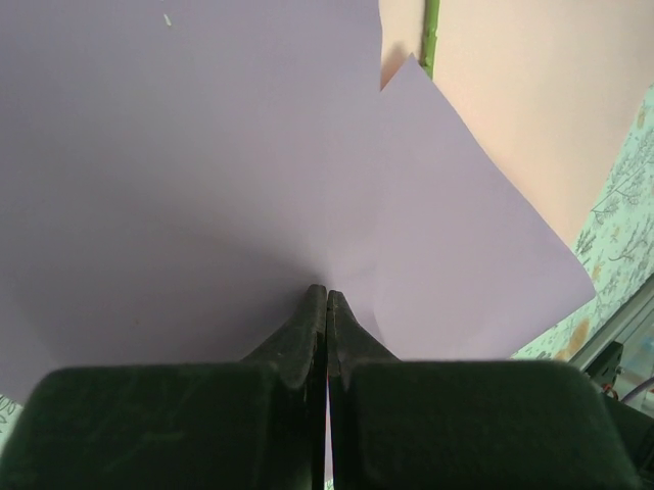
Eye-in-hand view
the lilac paper at (204, 153) distance from viewpoint: 115 mm
the surface at (345, 246) distance from lens: 155 mm
larger camera distance the surface at (364, 235) or the surface at (533, 98): The surface at (533, 98)
the surface at (159, 103) range from camera: 105 mm
deeper object, the surface at (425, 321) vs the surface at (99, 360): The surface at (425, 321)
distance camera to the surface at (424, 224): 180 mm
